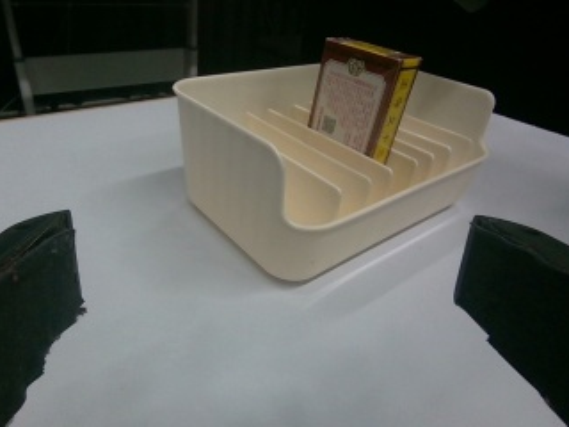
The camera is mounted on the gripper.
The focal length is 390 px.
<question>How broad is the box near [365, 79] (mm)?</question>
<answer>~64mm.</answer>
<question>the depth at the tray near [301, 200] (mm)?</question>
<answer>~244mm.</answer>
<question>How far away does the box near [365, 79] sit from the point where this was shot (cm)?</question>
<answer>~26.0cm.</answer>
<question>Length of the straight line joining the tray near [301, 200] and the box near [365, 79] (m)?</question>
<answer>~0.096m.</answer>
